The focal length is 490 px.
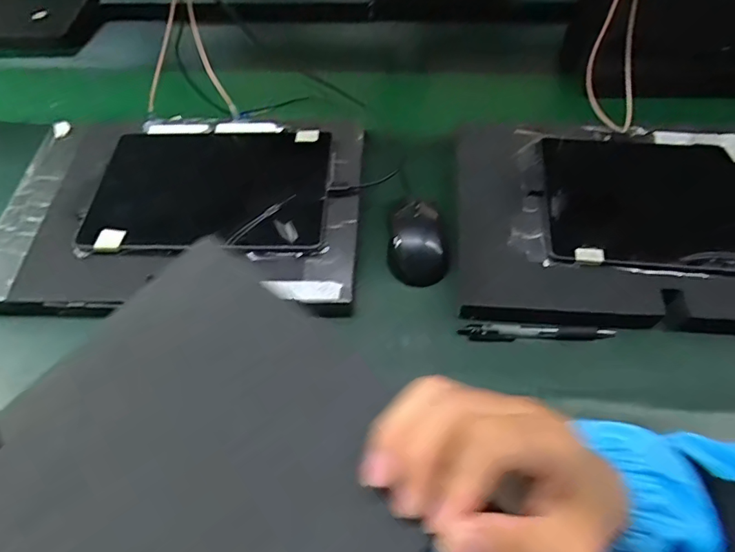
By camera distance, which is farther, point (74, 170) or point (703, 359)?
point (74, 170)

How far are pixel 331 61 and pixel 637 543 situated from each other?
3.084 feet

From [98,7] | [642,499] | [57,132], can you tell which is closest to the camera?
[642,499]

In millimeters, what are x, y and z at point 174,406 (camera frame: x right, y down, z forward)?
(-122, 83, 310)

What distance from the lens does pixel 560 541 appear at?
212mm

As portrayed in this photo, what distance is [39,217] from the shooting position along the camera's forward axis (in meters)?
0.52

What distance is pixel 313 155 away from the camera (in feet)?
1.80

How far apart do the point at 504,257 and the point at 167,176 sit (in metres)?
0.38

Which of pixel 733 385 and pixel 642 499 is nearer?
pixel 642 499

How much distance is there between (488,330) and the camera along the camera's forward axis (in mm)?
458

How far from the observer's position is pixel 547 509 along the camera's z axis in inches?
8.94

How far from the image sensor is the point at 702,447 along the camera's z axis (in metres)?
0.32

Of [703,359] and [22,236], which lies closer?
[703,359]

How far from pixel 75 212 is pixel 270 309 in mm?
318

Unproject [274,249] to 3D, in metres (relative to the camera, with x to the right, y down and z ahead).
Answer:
(-0.092, -0.026, 0.485)

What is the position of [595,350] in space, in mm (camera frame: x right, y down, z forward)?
(238, 77, 508)

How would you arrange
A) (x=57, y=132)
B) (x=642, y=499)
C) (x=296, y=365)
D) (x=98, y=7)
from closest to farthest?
(x=642, y=499), (x=296, y=365), (x=57, y=132), (x=98, y=7)

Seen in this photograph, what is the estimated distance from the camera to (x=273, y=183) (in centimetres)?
54.0

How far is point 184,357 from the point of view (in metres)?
0.32

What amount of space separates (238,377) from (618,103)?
1.795 feet

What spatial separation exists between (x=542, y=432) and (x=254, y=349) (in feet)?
0.63

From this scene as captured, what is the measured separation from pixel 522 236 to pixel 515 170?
86mm

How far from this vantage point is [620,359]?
0.49 metres
